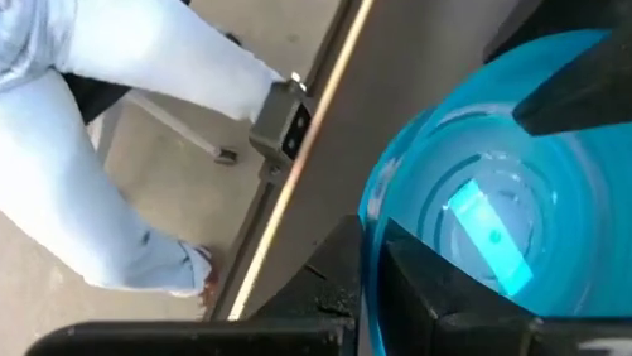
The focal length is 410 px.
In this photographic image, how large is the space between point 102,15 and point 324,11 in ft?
2.57

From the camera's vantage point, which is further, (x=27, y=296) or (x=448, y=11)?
(x=27, y=296)

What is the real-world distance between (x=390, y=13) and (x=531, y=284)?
0.28m

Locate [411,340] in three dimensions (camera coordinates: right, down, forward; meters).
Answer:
(0.017, 0.028, 0.071)

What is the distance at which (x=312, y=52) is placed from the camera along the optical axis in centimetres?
120.7

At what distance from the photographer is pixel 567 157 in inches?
5.63

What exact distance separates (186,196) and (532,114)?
115.6 centimetres

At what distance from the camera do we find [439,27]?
1.149 feet

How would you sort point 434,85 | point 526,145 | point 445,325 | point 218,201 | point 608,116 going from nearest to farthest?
point 445,325 < point 608,116 < point 526,145 < point 434,85 < point 218,201

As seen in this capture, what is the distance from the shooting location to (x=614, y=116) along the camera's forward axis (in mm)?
96

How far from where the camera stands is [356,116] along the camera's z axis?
34.3cm

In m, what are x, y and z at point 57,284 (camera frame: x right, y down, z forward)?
(-0.745, 0.307, 1.221)

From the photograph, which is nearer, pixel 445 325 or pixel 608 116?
pixel 445 325

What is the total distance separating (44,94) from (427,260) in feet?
2.04

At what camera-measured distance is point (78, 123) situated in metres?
0.62

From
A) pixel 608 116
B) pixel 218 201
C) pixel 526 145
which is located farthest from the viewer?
pixel 218 201

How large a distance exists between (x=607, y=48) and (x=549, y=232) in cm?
7.8

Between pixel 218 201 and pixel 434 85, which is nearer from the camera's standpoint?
pixel 434 85

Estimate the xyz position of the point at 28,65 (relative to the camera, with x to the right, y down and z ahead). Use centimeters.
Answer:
(-36.5, -14.4, 53.2)

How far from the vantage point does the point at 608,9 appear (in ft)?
0.36

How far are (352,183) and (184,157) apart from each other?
0.97 metres

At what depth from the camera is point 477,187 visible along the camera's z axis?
14.2cm

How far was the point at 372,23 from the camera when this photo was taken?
361 mm
